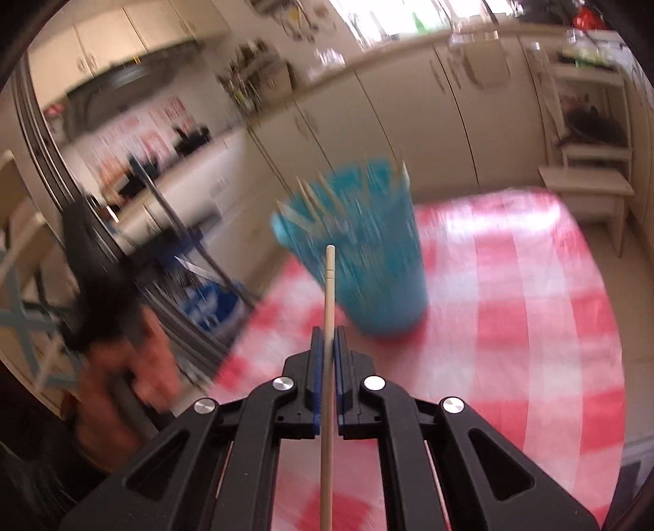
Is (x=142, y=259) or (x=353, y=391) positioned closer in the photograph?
(x=353, y=391)

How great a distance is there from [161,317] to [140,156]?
4.549ft

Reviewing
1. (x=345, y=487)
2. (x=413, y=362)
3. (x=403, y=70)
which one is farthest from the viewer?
(x=403, y=70)

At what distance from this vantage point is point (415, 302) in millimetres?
247

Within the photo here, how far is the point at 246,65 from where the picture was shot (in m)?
1.283

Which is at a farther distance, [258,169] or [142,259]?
[258,169]

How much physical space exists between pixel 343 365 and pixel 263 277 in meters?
1.402

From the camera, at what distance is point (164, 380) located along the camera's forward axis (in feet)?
0.510

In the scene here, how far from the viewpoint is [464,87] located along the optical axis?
677mm

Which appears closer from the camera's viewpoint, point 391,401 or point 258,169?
point 391,401

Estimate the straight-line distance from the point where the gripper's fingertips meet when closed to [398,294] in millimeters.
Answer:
118

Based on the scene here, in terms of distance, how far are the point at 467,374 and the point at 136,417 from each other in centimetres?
29.1

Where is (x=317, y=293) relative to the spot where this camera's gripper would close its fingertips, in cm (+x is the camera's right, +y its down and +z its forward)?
(-1.9, -0.5, 25.8)

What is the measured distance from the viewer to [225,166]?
1.196 meters

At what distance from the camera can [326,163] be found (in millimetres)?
1299

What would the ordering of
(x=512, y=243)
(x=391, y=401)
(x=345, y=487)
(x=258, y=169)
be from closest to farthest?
(x=391, y=401)
(x=345, y=487)
(x=512, y=243)
(x=258, y=169)

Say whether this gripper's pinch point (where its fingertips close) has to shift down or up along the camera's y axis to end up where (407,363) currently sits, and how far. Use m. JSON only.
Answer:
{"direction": "down", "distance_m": 0.057}

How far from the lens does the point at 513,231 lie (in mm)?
275

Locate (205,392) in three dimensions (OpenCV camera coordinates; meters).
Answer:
(-0.273, 0.263, 0.464)

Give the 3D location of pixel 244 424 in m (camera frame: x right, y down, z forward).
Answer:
(-0.025, 0.045, 0.063)

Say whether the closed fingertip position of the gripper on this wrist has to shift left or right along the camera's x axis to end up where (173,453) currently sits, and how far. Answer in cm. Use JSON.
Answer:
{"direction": "left", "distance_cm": 4.9}

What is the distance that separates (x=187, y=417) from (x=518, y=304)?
0.953ft

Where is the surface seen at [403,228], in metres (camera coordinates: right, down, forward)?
(0.059, -0.036, 0.191)

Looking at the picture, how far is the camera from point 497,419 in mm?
149

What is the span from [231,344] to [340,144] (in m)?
1.050

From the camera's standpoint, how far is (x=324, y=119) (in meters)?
1.088

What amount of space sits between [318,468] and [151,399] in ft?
0.539
